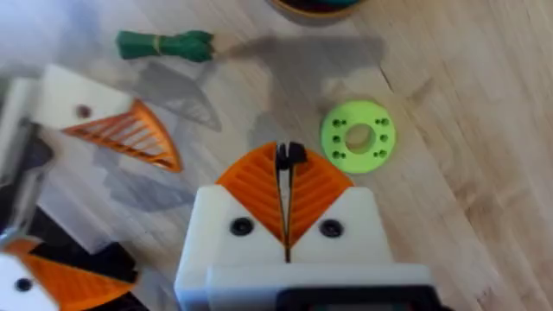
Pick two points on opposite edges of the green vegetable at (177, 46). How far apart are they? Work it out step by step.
Real size: about 10.1 cm
Edges: (117, 46), (212, 46)
Size in pixels = 212 - 117 = 95 px
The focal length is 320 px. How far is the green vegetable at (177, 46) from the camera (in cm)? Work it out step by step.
Depth = focal length * real size / size in pixels = 320 * 10.1 / 95 = 34.0 cm
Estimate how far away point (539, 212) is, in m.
0.443
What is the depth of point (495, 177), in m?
0.425
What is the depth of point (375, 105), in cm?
37.1
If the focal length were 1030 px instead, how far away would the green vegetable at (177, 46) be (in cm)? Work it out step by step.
Depth = focal length * real size / size in pixels = 1030 * 10.1 / 95 = 109.5 cm
